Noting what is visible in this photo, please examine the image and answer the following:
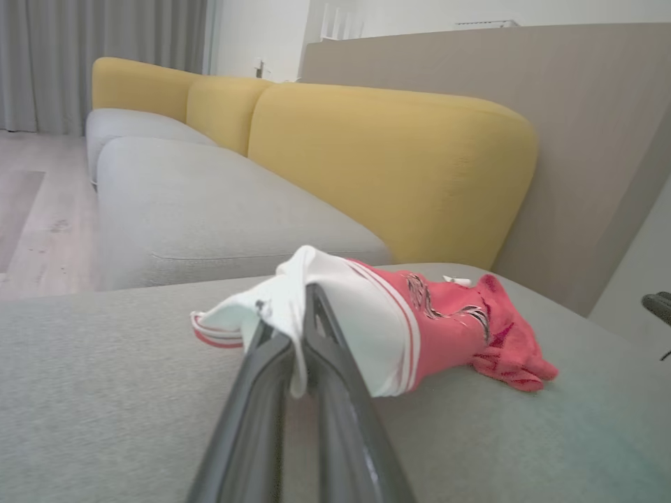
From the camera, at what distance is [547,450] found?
0.265 m

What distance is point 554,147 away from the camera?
878mm

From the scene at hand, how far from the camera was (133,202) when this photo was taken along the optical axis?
652 mm

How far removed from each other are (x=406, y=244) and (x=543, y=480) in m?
0.614

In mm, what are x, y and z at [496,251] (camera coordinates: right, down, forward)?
(420, 1, 945)

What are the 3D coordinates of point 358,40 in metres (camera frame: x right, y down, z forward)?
(0.093, -0.859, 1.432)

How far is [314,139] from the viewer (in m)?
1.131

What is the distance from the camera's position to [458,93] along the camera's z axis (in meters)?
1.080

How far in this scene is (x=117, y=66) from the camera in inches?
83.56

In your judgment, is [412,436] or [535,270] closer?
[412,436]

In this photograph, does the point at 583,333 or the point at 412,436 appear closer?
the point at 412,436

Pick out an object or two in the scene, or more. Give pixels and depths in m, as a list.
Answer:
- yellow backrest (393, 161): 0.858 m

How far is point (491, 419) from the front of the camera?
0.908 ft

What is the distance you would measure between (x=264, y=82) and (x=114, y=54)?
6.822ft

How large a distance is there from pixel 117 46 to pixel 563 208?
3.409 m

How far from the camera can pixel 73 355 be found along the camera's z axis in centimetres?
22.6

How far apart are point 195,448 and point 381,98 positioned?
0.945 meters

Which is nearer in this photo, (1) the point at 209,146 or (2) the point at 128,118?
(1) the point at 209,146
